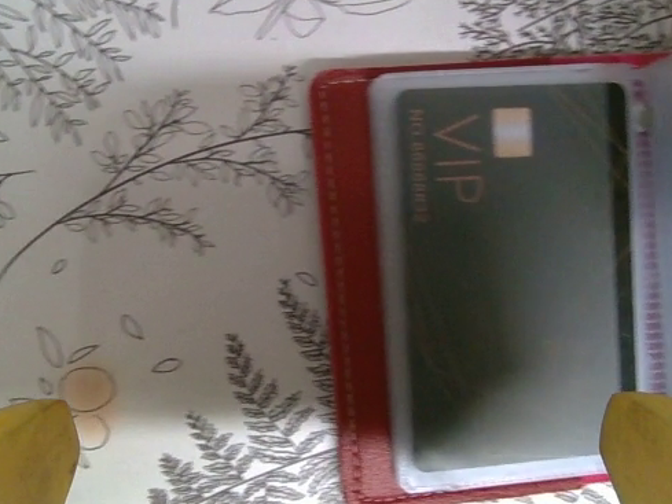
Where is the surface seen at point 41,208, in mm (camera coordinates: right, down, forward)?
(-69, -10, 124)

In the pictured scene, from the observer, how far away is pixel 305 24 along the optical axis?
0.410ft

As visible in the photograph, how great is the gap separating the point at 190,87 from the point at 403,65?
2.01 inches

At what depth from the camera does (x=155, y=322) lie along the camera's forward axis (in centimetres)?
12.7

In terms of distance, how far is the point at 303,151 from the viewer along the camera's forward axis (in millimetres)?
127

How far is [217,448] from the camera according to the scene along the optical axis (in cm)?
13.0

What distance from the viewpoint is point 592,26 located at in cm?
13.0

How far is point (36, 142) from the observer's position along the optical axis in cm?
12.3

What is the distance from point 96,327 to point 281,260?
0.046 meters

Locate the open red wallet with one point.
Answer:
(346, 306)

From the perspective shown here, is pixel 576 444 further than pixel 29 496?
Yes

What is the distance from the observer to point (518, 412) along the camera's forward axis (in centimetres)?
12.6

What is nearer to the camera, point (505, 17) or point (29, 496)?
point (29, 496)

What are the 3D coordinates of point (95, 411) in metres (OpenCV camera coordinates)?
(-0.057, 0.038, 0.128)

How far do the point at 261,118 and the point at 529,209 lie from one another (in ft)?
0.215

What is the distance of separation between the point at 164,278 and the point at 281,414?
0.141ft

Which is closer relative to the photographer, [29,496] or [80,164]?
[29,496]

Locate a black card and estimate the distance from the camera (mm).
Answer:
[513, 279], 122 mm

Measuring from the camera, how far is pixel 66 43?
12.1 centimetres
